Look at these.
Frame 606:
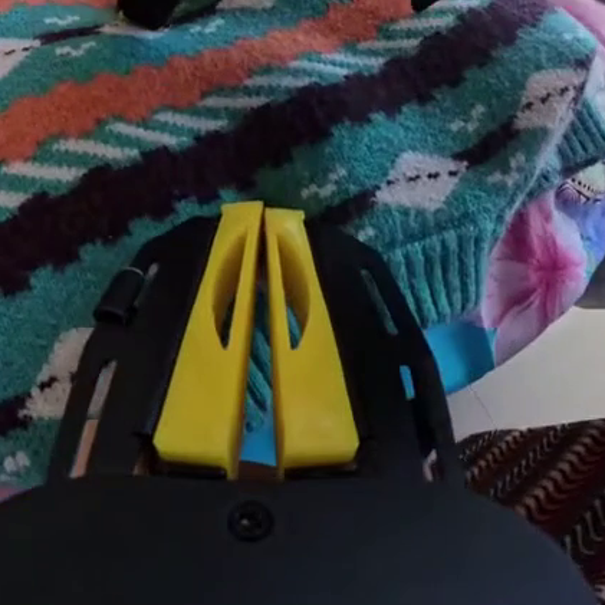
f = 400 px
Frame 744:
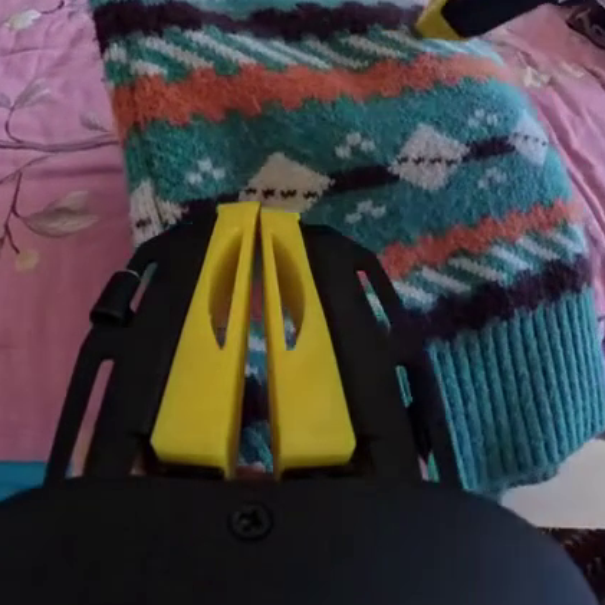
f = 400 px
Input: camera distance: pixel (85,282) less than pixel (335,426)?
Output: No.
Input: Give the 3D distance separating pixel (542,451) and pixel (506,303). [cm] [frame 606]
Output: Around 33.8 centimetres.
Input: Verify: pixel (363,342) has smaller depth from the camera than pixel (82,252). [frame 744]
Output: Yes.
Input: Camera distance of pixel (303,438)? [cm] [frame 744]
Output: Depth: 7.0 centimetres.
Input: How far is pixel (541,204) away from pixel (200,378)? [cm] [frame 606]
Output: Around 25.7 centimetres, point to point.
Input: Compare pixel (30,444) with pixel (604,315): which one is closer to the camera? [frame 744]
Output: Pixel (30,444), by the look of it.
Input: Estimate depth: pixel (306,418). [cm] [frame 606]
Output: Its depth is about 7.3 centimetres.
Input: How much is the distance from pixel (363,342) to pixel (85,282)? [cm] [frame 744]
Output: Estimated: 22.3 centimetres.
